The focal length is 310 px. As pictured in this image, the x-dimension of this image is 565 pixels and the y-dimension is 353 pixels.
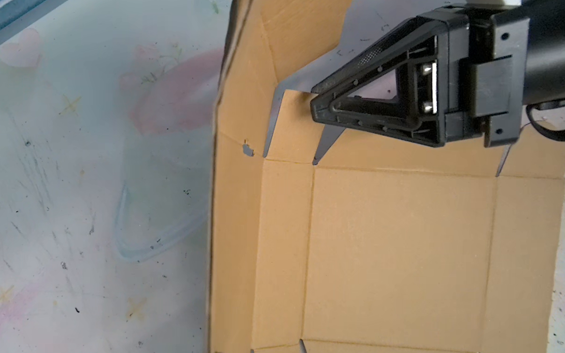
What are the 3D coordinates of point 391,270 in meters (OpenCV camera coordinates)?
(0.087, 0.076, 0.298)

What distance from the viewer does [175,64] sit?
1.121 ft

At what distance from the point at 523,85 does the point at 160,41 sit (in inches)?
12.44

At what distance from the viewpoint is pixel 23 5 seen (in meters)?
0.336

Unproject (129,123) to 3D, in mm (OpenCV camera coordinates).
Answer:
(-169, -54, 318)

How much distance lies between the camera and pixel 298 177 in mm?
285

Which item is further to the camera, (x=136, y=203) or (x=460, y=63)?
(x=136, y=203)

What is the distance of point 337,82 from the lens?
0.758 ft

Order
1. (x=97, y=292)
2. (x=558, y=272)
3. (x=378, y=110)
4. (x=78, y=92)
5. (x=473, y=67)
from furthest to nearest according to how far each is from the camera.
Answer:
1. (x=558, y=272)
2. (x=78, y=92)
3. (x=97, y=292)
4. (x=378, y=110)
5. (x=473, y=67)

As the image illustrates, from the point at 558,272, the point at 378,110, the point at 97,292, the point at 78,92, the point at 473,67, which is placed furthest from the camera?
the point at 558,272

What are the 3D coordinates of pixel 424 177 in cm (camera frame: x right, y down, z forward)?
(11.5, 0.2, 30.8)

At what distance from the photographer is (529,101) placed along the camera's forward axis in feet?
0.686

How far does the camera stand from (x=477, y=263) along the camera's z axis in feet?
1.017

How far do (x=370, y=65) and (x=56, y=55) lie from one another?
340mm

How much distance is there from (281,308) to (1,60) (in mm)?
407

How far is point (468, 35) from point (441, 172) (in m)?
0.138

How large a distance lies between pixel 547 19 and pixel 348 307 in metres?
0.214

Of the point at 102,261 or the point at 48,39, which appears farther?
the point at 48,39

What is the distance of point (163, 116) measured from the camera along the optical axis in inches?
12.81

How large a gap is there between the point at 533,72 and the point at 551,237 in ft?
0.588

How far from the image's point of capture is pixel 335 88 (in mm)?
232

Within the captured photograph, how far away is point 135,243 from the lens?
11.45 inches
